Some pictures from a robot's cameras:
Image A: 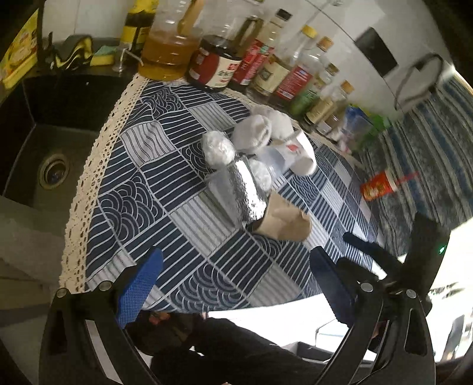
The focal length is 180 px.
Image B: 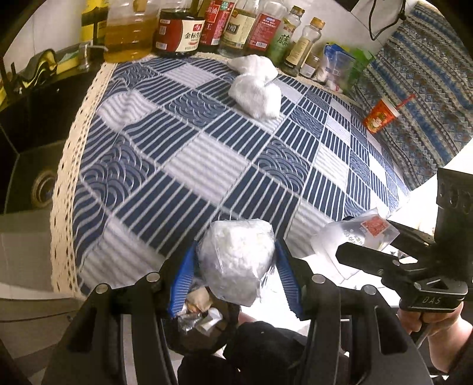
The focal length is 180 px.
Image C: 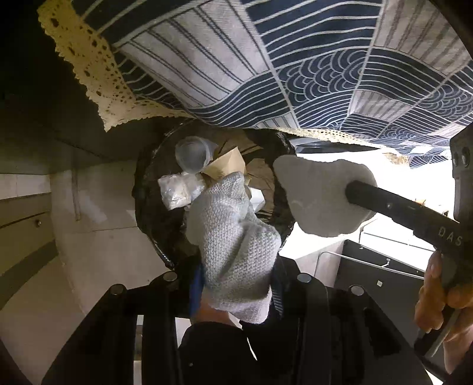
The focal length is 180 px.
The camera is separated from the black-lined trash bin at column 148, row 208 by 0.195 metres.
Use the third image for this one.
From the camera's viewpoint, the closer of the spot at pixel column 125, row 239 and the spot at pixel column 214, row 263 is the spot at pixel column 214, row 263.
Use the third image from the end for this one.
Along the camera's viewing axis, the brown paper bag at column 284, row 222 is 0.252 metres out.
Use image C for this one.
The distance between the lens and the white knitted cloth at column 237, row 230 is 0.094 metres.
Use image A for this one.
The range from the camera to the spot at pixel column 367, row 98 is 0.436 metres.
